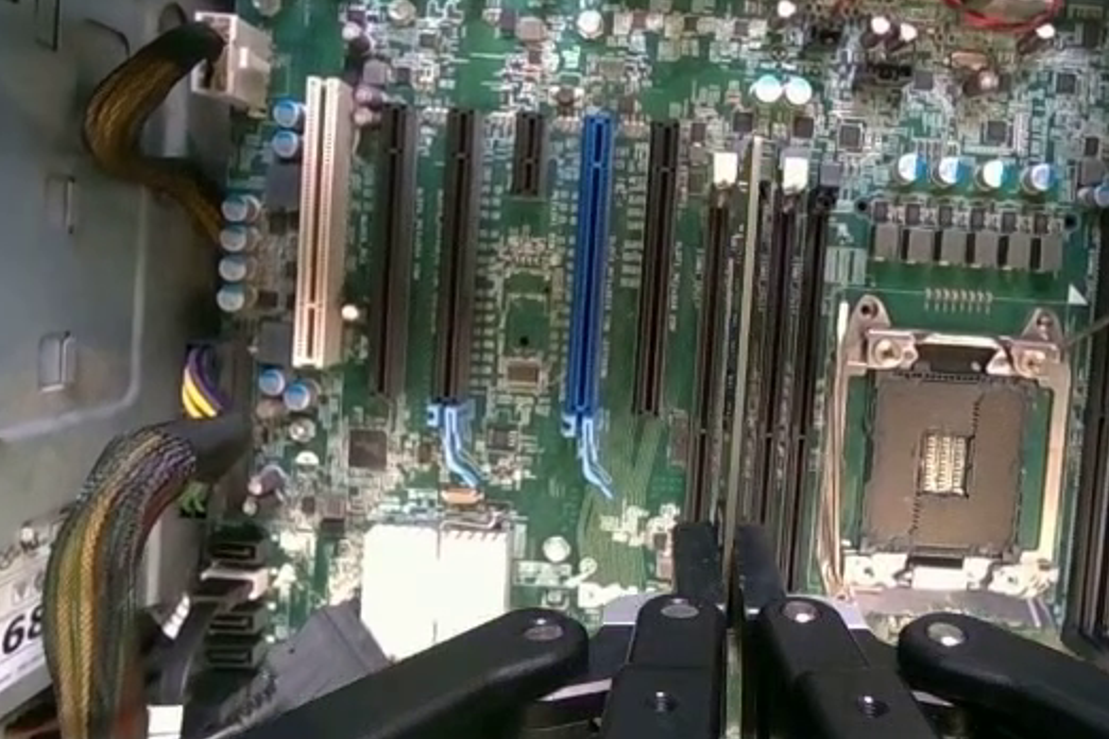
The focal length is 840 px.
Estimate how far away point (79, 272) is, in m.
0.206
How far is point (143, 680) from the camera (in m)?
0.196
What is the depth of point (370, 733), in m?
0.081
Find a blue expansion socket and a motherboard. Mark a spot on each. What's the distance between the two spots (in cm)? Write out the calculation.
Blue expansion socket: pixel (595, 153), depth ≈ 25.0 cm
Motherboard: pixel (595, 268), depth ≈ 25.2 cm
Difference across the image ≈ 3.4 cm
Depth difference = 25.2 − 25.0 = 0.2 cm
Distance = √(difference across the image² + depth difference²) = √(3.4² + 0.2²) = 3.4 cm
